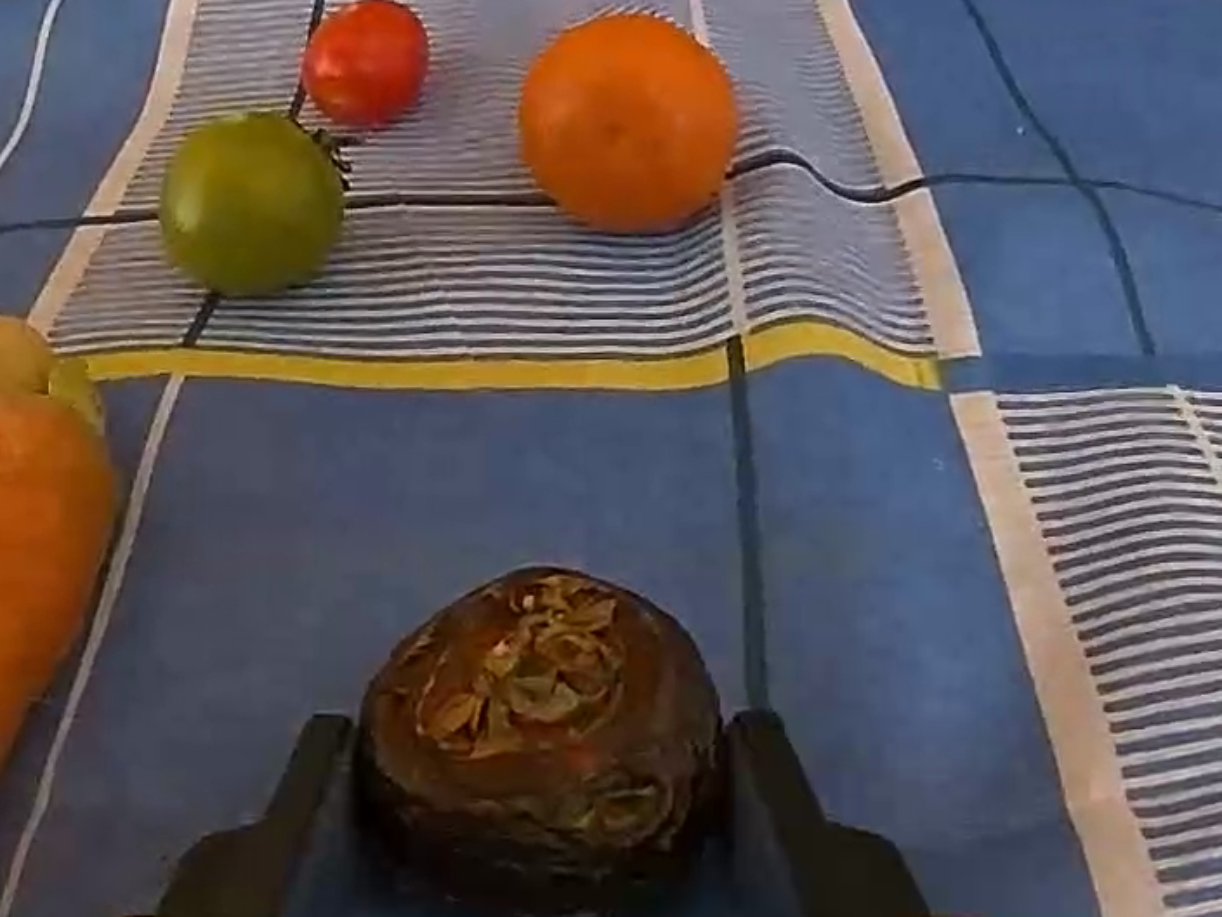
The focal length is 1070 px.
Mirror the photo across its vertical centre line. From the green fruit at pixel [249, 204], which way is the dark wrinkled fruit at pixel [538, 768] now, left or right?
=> Left
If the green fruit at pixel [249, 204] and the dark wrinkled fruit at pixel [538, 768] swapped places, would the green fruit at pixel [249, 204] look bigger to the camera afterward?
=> Yes
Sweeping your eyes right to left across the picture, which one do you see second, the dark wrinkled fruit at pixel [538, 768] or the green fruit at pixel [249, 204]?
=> The green fruit
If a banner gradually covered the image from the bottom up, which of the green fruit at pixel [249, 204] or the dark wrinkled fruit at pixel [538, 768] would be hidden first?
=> The dark wrinkled fruit
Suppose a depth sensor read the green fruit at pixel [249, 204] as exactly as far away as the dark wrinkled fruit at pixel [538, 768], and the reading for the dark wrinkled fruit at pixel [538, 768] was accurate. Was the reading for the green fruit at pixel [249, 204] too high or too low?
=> Too low
